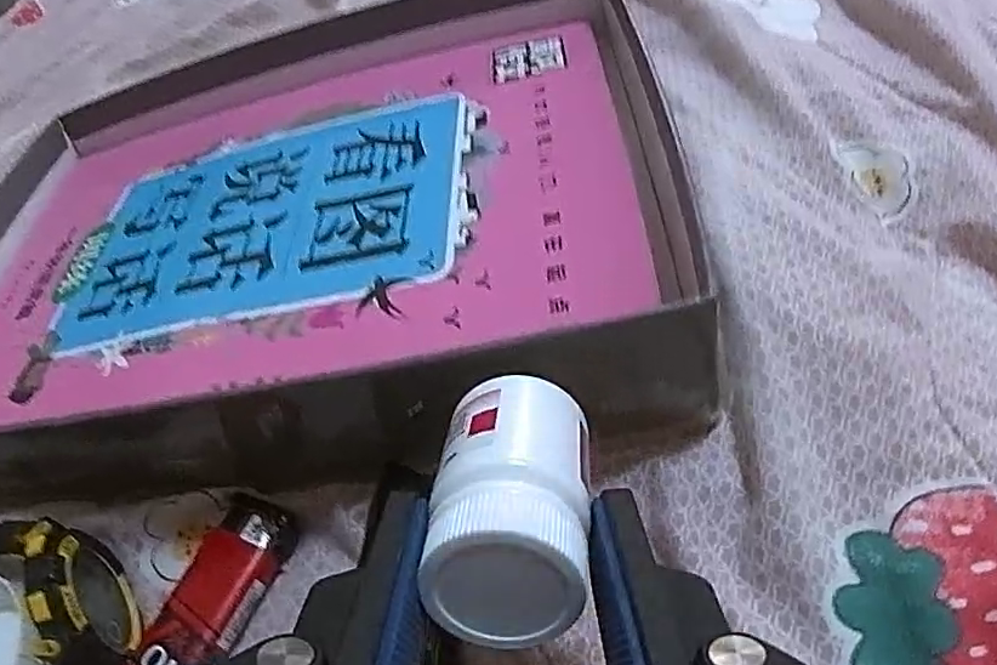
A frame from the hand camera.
width of the white pill bottle near x=516, y=511 ... 2.4 cm
camera depth of the red lighter near x=212, y=596 ... 16.5 cm
